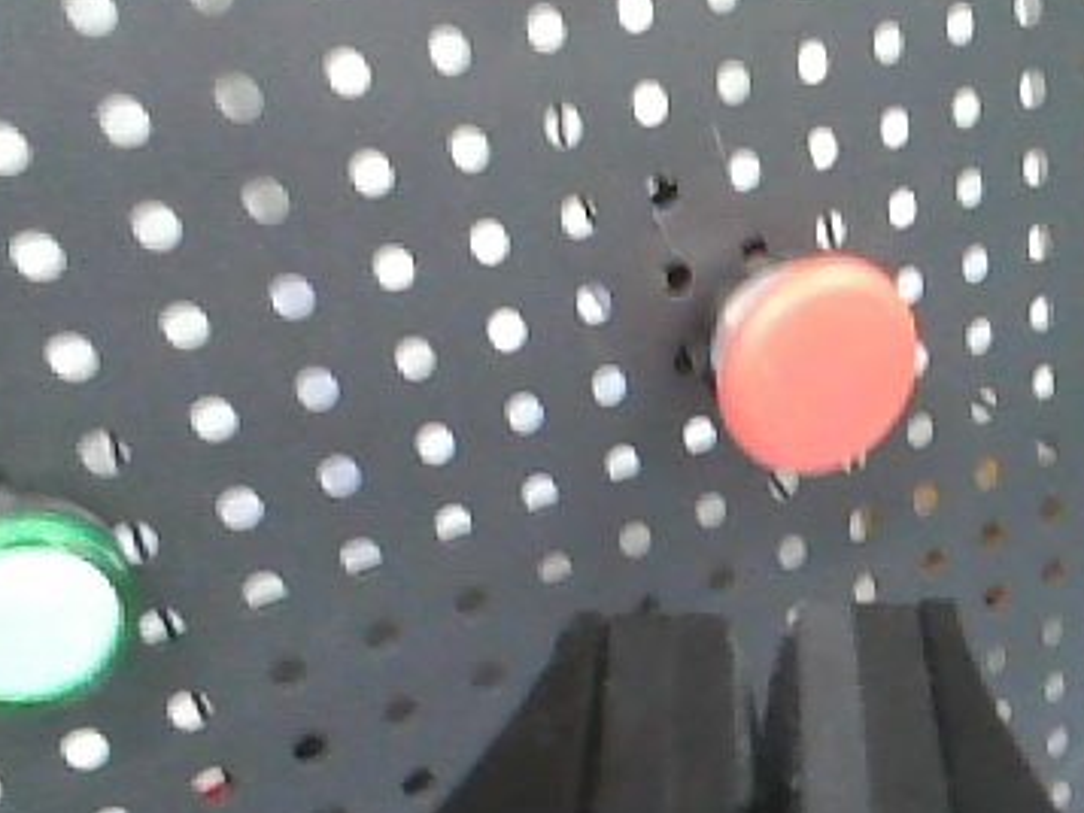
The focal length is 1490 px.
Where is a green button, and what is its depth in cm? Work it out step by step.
Location: (25, 593)
Endpoints: (14, 513), (46, 702)
Span in pixels = sqrt((46 - 14)^2 + (702 - 513)^2) = 192 px
Real span: about 2.8 cm
Depth = focal length * real span / span in pixels = 1490 * 2.8 / 192 = 21.7 cm
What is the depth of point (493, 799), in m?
0.088
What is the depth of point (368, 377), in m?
0.244
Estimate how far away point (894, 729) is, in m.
0.094
